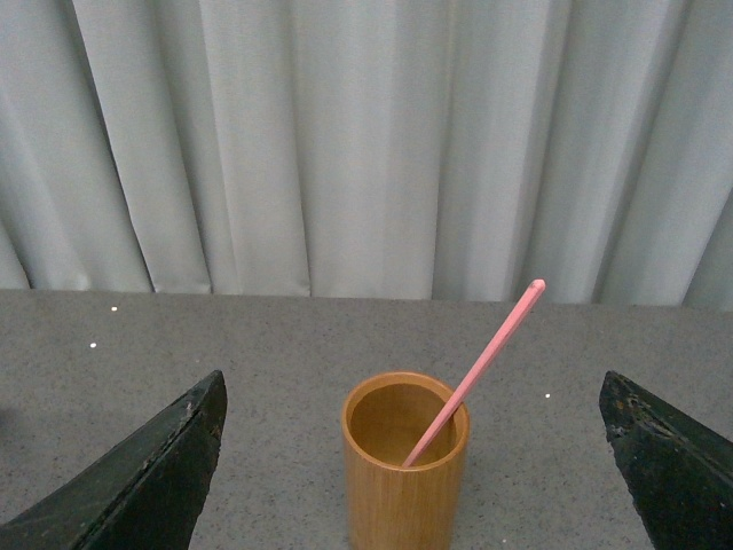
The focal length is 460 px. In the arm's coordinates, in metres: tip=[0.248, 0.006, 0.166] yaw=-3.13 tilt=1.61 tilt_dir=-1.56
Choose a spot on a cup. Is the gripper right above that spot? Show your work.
Cup: pixel (401, 507)
Going straight down, the gripper lands: below the image
Gap right in the image ≈ 0.007 m
Gap up in the image ≈ 0.100 m
Image right, in the arm's axes = (cos(yaw), sin(yaw)) = (cos(-3.13), sin(-3.13)) = (-1.000, -0.012)
Image up, in the arm's axes = (-sin(yaw), cos(yaw)) = (0.012, -1.000)
Move = gap right · image right + gap up · image up = 0.007 · (-1.000, -0.012) + 0.100 · (0.012, -1.000) = (-0.006, -0.100) m
New position = tip + move = (0.248, 0.006) + (-0.006, -0.100) = (0.242, -0.094) m
Length of the move = √((-0.006)² + (-0.100)²) = 0.100 m
Lined up (within 0.02 m)? 0.100 ≥ 0.02, so no
